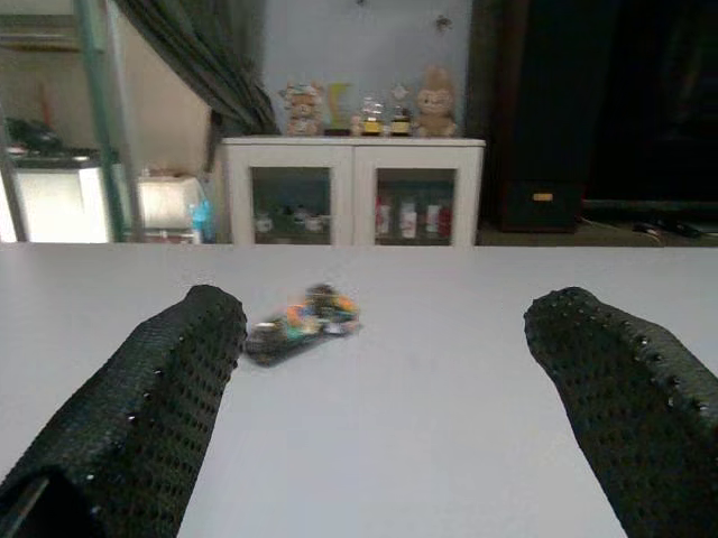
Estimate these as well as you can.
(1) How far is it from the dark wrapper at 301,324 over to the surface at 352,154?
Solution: Approximately 0.801 meters.
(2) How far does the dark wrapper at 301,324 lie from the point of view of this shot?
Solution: Approximately 0.449 meters.
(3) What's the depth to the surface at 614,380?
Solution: Approximately 0.077 meters.
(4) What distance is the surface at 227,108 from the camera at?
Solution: Approximately 1.355 meters.
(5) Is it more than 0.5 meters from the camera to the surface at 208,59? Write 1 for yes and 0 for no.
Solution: 1
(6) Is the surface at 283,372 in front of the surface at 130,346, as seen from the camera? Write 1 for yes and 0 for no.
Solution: 0
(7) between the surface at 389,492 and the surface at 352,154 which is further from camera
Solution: The surface at 352,154.
